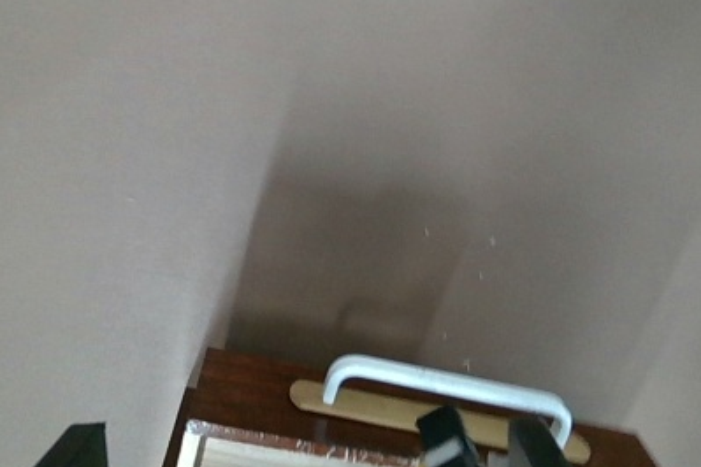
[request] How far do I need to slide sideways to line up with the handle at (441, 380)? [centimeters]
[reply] 6.9 to the right
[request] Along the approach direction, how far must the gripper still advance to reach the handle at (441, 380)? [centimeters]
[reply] 26.3
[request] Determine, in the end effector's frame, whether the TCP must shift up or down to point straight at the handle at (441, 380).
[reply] down
